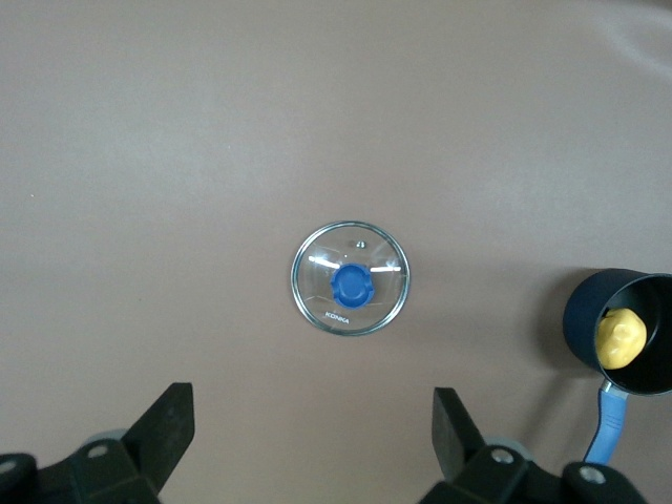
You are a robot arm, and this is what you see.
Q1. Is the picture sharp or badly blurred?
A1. Fairly sharp

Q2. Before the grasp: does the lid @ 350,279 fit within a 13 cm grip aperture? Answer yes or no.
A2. No.

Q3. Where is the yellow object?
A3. Inside the dark blue pot

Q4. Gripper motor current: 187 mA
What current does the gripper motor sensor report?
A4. The gripper motor current is 187 mA.

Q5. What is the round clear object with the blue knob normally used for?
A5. It is used to cover a pot or pan while cooking.

